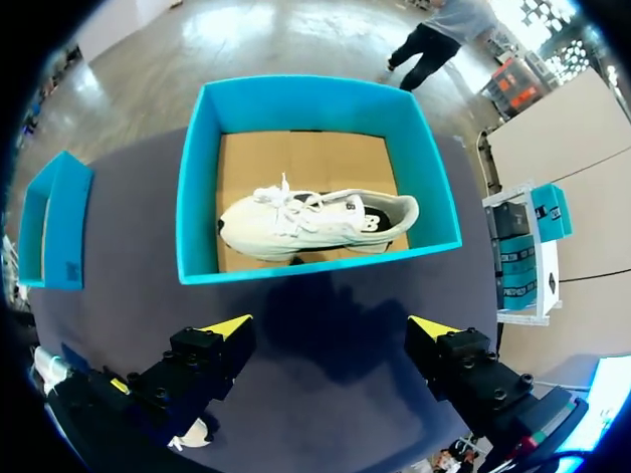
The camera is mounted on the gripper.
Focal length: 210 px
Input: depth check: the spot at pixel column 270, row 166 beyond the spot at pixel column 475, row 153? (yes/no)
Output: no
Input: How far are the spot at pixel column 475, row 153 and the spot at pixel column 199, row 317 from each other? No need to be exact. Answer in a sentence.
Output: It comes to 257 centimetres.
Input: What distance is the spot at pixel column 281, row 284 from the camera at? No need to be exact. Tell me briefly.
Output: Roughly 34 centimetres from the viewpoint.
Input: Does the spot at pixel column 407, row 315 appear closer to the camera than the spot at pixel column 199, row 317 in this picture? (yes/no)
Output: no
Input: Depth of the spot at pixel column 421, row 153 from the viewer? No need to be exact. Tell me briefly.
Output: Approximately 32 centimetres.
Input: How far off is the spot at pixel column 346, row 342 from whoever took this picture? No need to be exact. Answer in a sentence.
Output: I'd estimate 34 centimetres.
